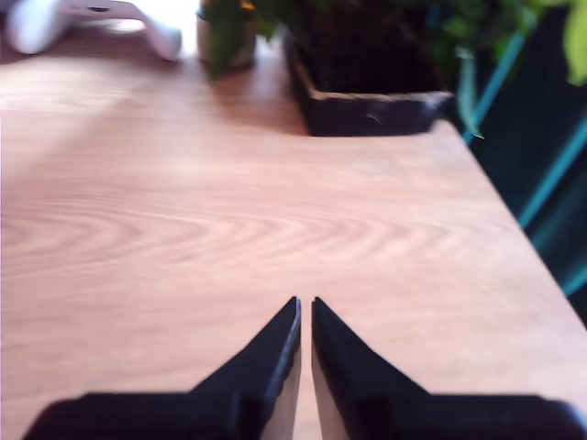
Let me check the distance from pixel x=441, y=221 to pixel x=164, y=368. Measure in m. Leave out the unit.
0.215
Taking 0.2 metres as the threshold, is pixel x=221, y=60 beyond it from the camera?
Yes.
Is distance camera to pixel x=515, y=366 smaller than 0.11 metres?
No.
Pixel x=164, y=368 further away than pixel x=374, y=320?
No.
Measure the straight-line distance from pixel x=515, y=366 to pixel x=221, y=60. Measure in m. Leave out the unit.
0.334
Distance of pixel x=384, y=216 relative to pixel x=374, y=320? Measure in m. Leave out the unit.
0.090
Estimate the camera's range to pixel x=384, y=216. Measure in m. Leave out the unit.
0.309
